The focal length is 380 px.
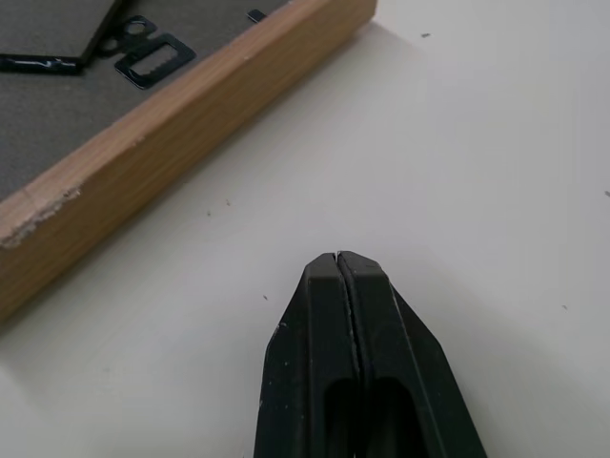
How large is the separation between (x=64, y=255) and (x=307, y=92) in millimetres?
96

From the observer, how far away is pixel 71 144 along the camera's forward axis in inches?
4.08

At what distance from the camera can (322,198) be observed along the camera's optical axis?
118 mm

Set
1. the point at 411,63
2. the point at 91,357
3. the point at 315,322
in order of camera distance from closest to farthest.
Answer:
the point at 315,322
the point at 91,357
the point at 411,63

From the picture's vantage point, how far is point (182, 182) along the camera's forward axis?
120 mm

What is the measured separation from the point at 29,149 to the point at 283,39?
0.082 metres

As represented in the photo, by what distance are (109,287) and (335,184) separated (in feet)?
0.240

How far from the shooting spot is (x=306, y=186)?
12.0 cm

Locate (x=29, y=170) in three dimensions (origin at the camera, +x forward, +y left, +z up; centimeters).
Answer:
(9.9, 7.2, 1.6)

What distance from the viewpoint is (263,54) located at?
0.119 meters

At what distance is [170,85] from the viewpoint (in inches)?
4.34

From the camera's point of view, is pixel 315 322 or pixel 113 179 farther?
pixel 113 179

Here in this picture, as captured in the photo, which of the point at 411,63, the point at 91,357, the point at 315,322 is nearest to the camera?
the point at 315,322

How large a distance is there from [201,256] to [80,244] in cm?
3.2

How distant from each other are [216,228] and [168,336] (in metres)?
0.033

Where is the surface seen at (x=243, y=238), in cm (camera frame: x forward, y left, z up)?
(11.1, 1.7, -0.3)

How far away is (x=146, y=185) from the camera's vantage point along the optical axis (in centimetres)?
11.0

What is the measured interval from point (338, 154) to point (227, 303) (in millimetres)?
61

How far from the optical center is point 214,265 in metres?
0.107

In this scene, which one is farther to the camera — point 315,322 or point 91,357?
point 91,357

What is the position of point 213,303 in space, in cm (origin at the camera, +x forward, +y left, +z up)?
(10.2, 2.4, -2.0)

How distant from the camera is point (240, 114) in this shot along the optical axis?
0.410ft

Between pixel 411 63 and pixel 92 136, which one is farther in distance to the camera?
pixel 411 63
